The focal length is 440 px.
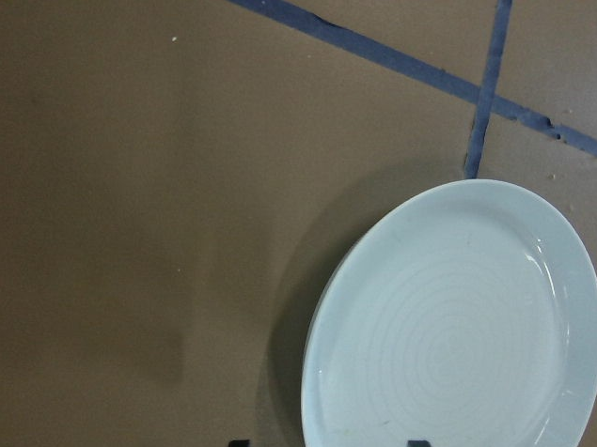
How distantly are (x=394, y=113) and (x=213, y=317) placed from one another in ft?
0.42

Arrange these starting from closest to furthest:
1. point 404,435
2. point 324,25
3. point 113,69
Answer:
point 113,69
point 324,25
point 404,435

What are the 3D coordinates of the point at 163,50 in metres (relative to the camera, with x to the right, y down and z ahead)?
(-0.053, -0.069, 0.173)

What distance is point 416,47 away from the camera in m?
0.22

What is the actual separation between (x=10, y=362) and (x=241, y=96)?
13.6cm

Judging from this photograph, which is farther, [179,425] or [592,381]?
[592,381]

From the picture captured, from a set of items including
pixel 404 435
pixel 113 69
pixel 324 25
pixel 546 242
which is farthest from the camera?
pixel 546 242

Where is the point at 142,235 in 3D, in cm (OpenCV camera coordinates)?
(-6.2, 0.5, 17.4)

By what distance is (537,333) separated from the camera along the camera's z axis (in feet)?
0.84

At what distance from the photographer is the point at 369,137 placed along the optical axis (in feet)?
0.69

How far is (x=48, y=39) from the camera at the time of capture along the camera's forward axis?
159mm

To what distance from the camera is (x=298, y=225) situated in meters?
0.20

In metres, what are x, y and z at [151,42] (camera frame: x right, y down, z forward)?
(-0.057, -0.071, 0.172)

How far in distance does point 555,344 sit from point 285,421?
17.1 cm

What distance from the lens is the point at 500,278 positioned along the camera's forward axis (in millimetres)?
242

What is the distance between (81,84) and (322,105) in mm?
99

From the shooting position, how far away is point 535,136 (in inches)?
9.81

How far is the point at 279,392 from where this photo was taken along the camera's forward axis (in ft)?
0.65

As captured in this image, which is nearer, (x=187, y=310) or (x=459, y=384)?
(x=187, y=310)

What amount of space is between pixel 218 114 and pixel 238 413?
0.13 metres

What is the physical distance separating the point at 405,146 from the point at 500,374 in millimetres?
141

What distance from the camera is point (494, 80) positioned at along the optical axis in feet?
0.77

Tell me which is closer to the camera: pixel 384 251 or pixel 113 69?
pixel 113 69
